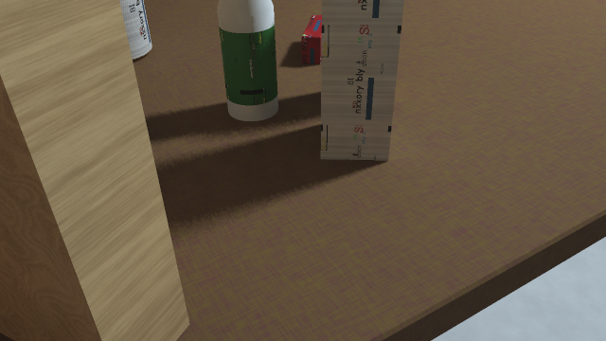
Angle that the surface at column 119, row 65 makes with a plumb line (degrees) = 0
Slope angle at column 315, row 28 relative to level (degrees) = 0
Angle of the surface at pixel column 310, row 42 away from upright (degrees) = 2
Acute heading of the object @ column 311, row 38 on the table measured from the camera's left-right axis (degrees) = 80
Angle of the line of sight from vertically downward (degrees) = 55
